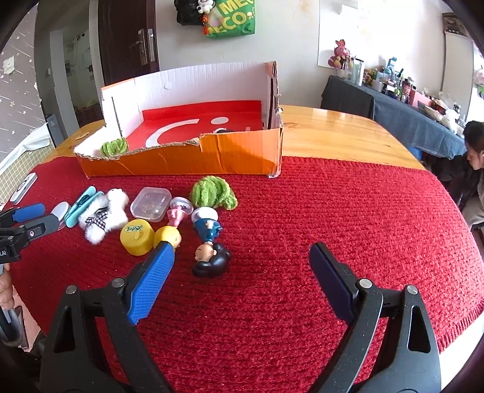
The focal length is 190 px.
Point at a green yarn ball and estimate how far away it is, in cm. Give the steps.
Position in the image: (210, 191)
Edges: (191, 190), (233, 193)
Apparent size = sqrt((233 - 191)**2 + (193 - 190)**2) = 42 px
Real size ~ 3.6 cm
Distance from the camera = focal length * real size / apparent size = 190 * 3.6 / 42 = 16.3 cm
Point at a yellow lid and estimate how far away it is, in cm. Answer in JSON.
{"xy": [136, 235], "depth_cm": 12.7}
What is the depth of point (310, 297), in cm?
10.2
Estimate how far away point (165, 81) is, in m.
0.31
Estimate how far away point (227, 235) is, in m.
0.14
